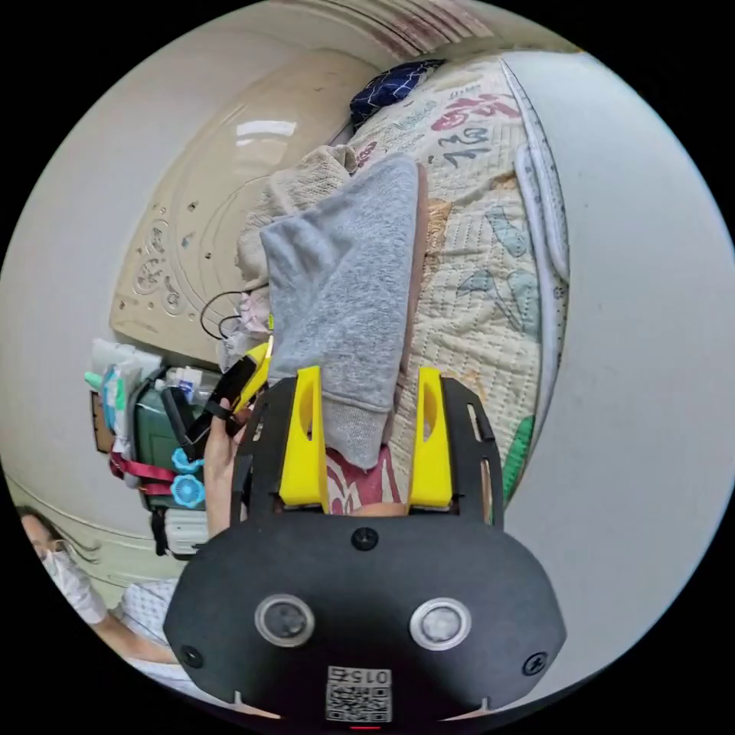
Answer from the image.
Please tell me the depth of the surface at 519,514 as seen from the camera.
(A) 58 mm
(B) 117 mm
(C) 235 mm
B
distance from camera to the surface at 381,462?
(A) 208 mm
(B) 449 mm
A
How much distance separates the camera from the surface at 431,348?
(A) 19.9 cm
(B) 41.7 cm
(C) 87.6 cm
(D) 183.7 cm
A
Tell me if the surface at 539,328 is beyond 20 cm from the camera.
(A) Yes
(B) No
B
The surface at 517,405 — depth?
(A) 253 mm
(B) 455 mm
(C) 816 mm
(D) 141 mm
D
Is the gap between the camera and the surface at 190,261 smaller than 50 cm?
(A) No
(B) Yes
A
